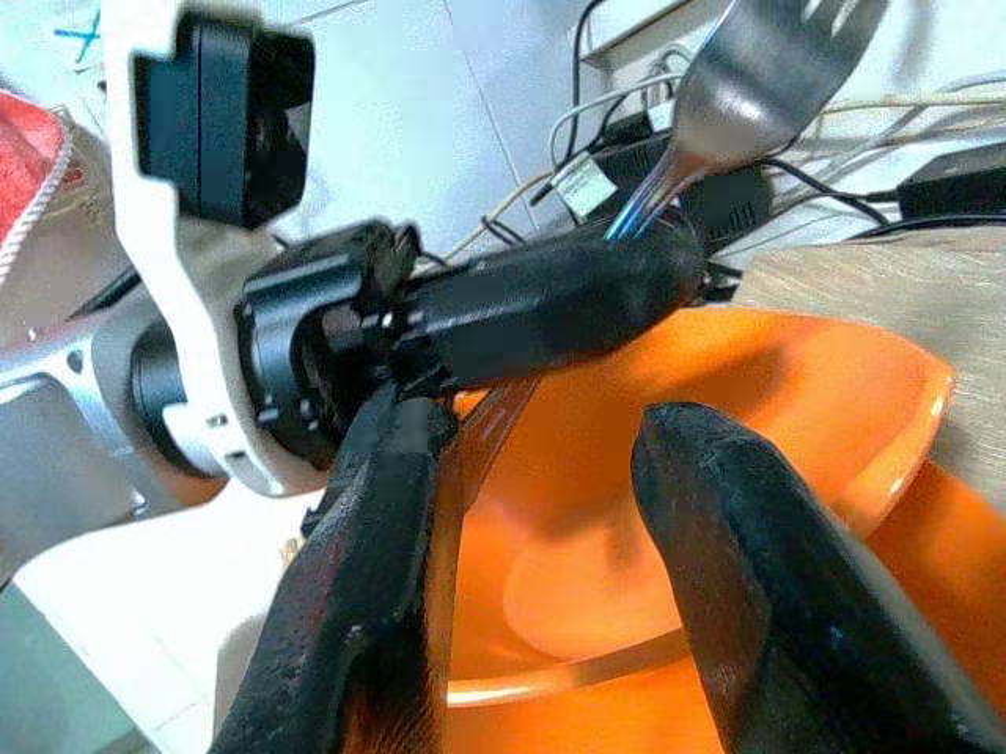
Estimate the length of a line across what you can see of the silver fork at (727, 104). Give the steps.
Actual span ≈ 2.5 cm
Edge pixels: (686, 77), (786, 145)
Span in the image = sqrt((786 - 686)^2 + (145 - 77)^2) = 121 px
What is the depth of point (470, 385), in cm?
14.9
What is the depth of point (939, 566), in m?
0.169
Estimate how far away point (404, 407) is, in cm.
9.3
